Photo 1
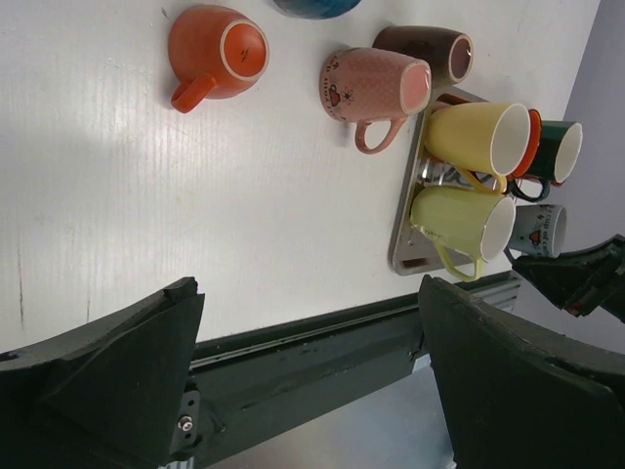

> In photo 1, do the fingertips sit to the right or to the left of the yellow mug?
Left.
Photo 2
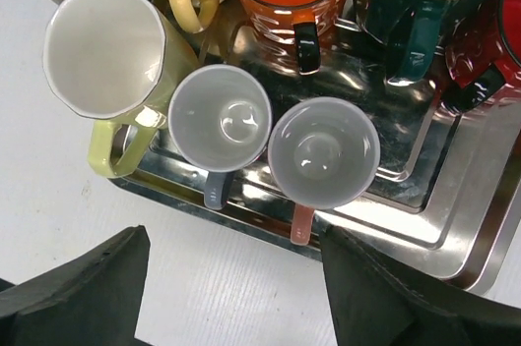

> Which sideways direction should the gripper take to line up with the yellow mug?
Left.
